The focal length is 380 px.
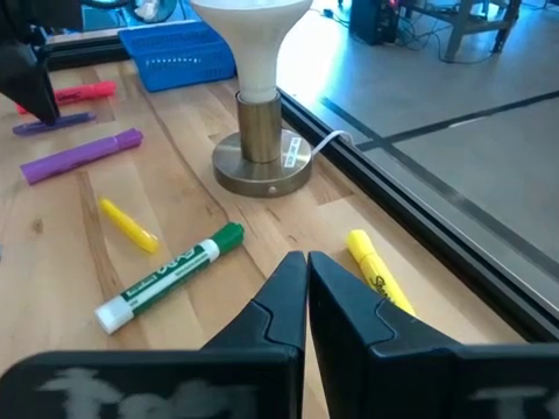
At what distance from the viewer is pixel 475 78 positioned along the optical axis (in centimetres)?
280.0

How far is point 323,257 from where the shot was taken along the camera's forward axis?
10.1 cm

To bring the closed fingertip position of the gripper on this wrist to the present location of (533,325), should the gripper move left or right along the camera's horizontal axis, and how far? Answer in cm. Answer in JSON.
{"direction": "right", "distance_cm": 15.3}

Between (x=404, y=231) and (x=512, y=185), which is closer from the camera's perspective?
(x=404, y=231)

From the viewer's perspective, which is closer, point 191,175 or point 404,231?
point 404,231

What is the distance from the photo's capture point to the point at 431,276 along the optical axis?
0.29 meters

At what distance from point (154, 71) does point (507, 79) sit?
3.04 metres

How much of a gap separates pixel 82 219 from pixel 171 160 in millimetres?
110

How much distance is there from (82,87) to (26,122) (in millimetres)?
83

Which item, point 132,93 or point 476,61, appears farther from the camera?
point 476,61

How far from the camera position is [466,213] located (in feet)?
5.45

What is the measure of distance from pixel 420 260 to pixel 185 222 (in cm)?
19.5

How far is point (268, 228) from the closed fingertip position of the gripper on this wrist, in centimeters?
21.2

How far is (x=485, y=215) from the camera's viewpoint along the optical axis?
1.66 meters

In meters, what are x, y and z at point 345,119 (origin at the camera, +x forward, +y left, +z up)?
(2.288, -0.395, 0.544)

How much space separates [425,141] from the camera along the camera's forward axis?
2.11 metres

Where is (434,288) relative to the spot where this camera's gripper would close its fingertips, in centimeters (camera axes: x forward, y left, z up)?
(16.9, -10.4, -4.0)

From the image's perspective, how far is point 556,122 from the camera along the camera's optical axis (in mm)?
2305

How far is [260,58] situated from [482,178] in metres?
1.86

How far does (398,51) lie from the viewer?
321.2cm

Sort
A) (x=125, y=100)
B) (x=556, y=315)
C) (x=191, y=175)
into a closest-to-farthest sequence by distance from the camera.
(x=556, y=315) → (x=191, y=175) → (x=125, y=100)

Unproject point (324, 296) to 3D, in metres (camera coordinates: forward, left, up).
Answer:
(0.084, -0.010, -0.019)

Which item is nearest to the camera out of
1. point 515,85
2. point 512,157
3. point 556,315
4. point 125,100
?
point 556,315

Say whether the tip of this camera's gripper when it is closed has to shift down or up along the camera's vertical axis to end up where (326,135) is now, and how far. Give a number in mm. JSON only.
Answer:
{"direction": "up", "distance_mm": 96}

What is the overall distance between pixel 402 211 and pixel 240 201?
142 mm

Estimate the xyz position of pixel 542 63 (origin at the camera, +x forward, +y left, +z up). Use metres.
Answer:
(3.068, -2.137, 1.189)

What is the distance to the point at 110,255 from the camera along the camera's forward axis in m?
0.29
